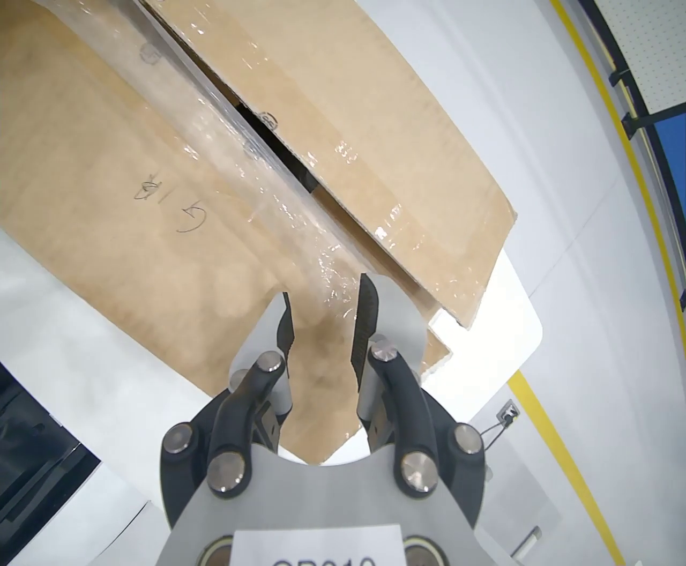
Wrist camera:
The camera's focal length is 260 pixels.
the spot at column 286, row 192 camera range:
14.0 cm
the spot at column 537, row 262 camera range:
115.4 cm
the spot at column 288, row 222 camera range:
14.3 cm
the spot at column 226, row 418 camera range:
6.7 cm
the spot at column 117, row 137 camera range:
12.2 cm
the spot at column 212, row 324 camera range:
14.3 cm
